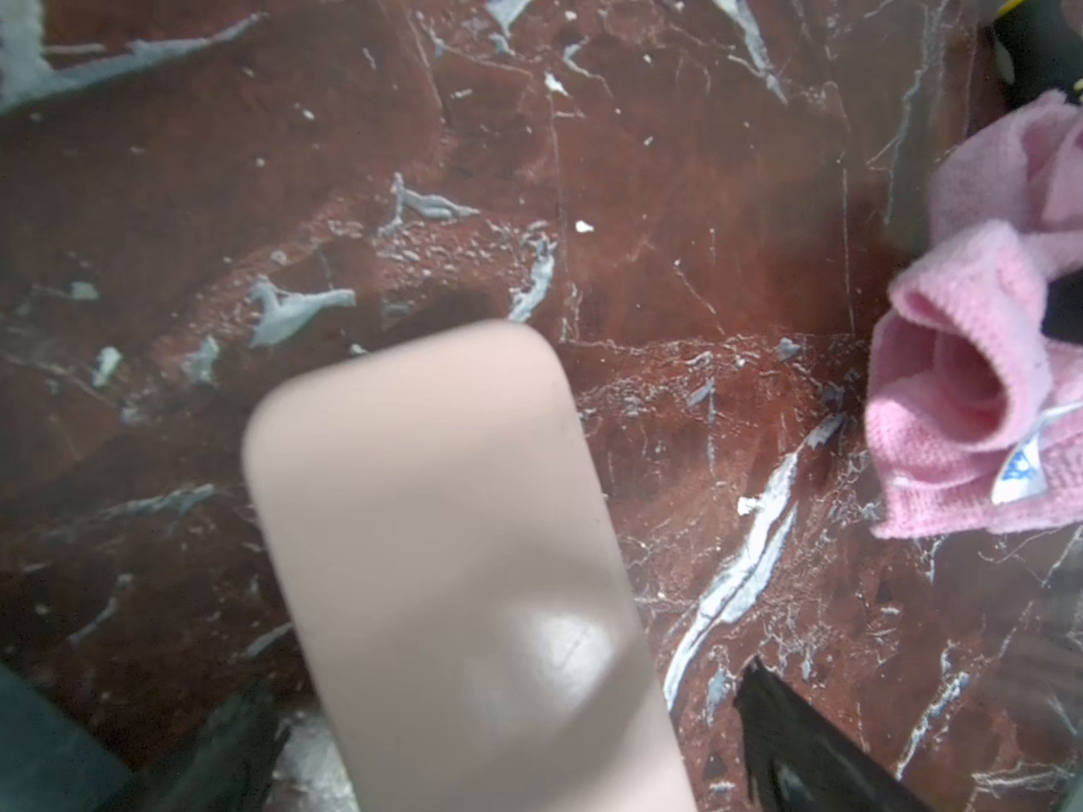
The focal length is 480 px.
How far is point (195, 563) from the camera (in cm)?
10.7
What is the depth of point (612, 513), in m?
0.144
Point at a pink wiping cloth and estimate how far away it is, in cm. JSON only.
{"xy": [1054, 187], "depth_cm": 13.9}
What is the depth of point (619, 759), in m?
0.106
